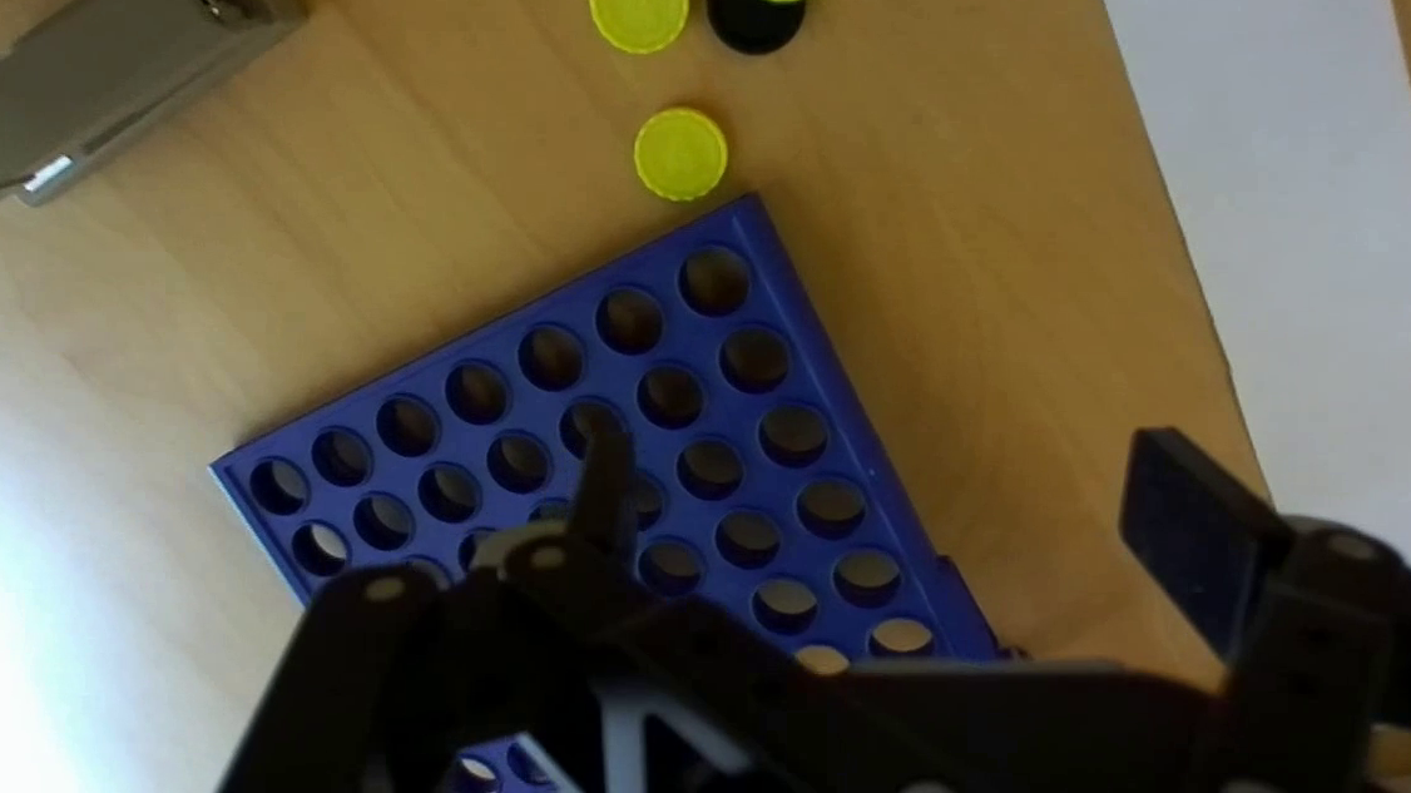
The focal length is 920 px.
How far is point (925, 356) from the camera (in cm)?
33.9
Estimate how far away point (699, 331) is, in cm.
32.5
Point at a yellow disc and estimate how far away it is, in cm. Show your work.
Location: (679, 153)
Opposite edges: (633, 154), (728, 154)
Span in the image = 728 - 633 = 95 px
Actual span: about 3.3 cm
Depth = focal length * actual span / span in the image = 920 * 3.3 / 95 = 32.0 cm
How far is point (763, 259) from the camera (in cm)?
31.1
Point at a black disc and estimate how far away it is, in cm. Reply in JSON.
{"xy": [747, 19], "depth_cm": 29.1}
